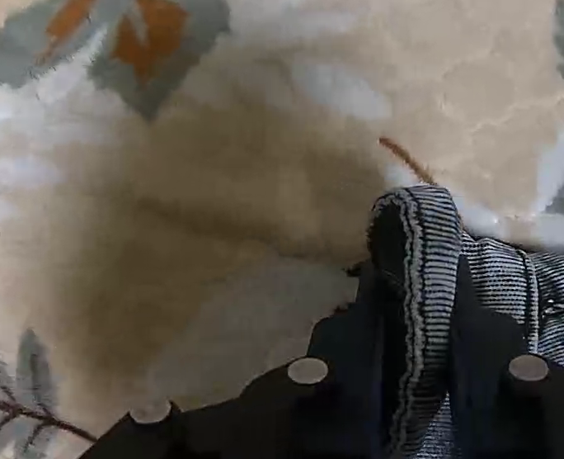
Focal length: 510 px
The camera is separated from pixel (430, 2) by 16.5 cm.
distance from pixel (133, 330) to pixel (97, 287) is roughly 1.8 cm
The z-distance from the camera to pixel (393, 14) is 16.5 cm.
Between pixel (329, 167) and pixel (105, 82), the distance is 8.5 cm.
